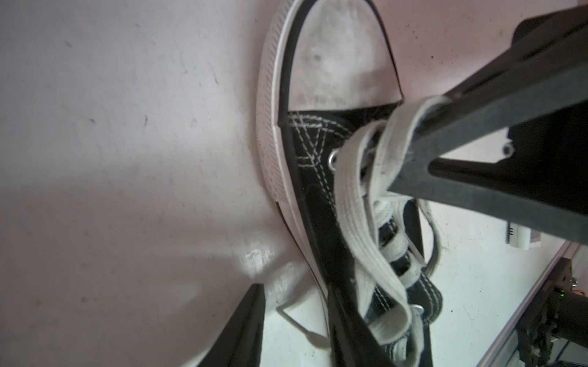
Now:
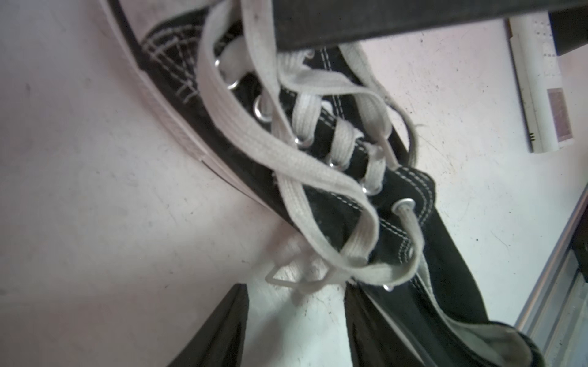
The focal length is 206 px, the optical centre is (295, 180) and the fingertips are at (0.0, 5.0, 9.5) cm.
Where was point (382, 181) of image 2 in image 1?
[411, 287]
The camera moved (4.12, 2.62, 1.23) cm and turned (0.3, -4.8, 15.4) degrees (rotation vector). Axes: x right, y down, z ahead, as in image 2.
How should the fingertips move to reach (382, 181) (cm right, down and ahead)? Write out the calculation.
Match in image 1: (411, 287)
Lens distortion: small
Without the rotation = (411, 287) rotated by (-0.3, 4.8, -15.4) degrees = (462, 256)
Disparity in x = 462 − 382 = 80 px
Pixels from centre = 462 − 295 = 167 px
Depth = (focal length × move right − pixels from centre × move ahead) / disparity = (206 × 4.12 − 167 × 1.23) / 80 = (848.72 − 205.41) / 80 = 643.31 / 80 = 8.0 cm
Right of the camera = (x − centre x) × depth / focal length = (382 − 295) × 8.0 / 206 = 3.4 cm
Down from the camera = (y − centre y) × depth / focal length = (181 − 180) × 8.0 / 206 = 0.0 cm
Offset = (right, down, depth) − fingertips = (3.4, 0.0, 8.0) − (0.0, 5.0, 9.5) = (3.4, -5.0, -1.5) cm
Is that point where the fingertips would close? no
